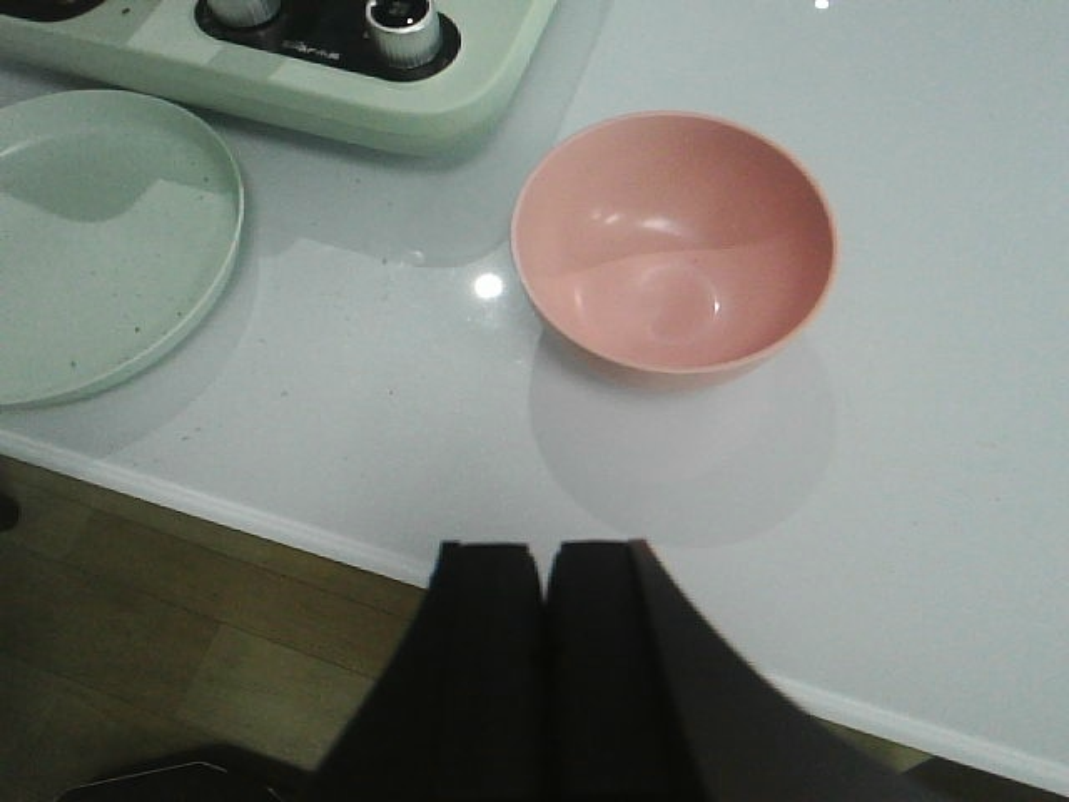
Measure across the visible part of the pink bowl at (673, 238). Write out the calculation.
Real size ≈ 13.0 cm
Edges: (513, 243), (834, 243)
Size in the image = 834 - 513 = 321 px
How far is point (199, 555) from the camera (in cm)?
115.7
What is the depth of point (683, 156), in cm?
37.2
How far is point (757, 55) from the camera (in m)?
0.469
